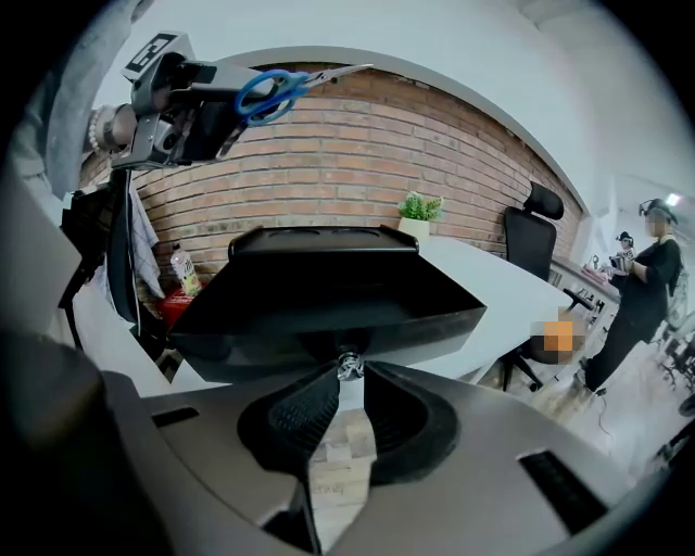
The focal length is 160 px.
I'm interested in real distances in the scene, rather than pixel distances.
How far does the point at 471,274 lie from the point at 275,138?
2.599ft

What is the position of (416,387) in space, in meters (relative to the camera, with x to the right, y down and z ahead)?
(0.031, 0.052, 0.068)

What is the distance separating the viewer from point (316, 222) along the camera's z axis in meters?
0.651

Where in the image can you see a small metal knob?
(349, 367)

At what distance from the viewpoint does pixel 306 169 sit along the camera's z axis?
55.3 centimetres

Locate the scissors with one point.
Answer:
(272, 93)

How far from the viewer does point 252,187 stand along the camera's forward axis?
54.4 cm

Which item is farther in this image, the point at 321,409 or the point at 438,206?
the point at 438,206

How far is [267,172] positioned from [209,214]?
0.319 meters

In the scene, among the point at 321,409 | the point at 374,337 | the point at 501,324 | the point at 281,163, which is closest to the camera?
the point at 321,409

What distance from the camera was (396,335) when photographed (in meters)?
0.116

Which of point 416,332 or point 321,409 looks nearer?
point 321,409

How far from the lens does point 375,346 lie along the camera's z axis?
118 mm

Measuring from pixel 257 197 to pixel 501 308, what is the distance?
0.812 m

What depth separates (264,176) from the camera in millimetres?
534

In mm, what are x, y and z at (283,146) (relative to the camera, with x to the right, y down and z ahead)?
(-254, -508, 496)

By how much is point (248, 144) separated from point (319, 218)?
421 millimetres

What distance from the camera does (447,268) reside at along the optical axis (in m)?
0.370

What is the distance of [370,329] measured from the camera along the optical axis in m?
0.111
